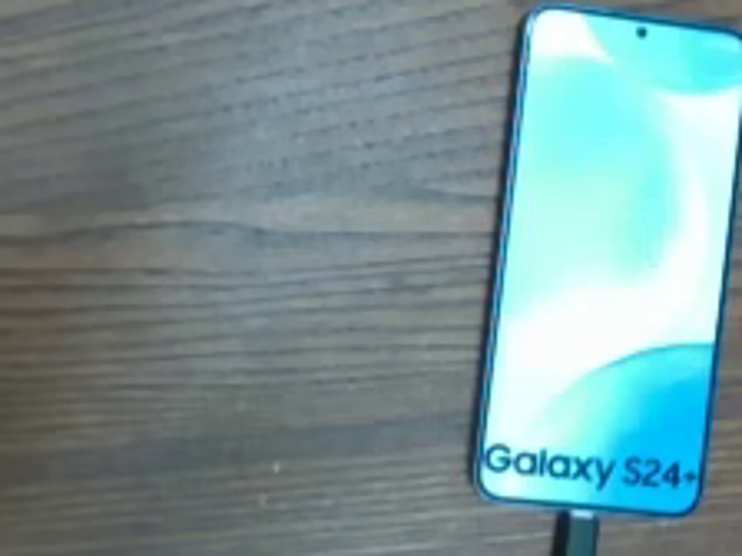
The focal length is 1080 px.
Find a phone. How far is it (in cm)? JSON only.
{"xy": [634, 81], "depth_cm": 34.0}
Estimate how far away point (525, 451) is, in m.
0.338
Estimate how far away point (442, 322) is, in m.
0.344
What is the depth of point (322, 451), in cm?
34.0
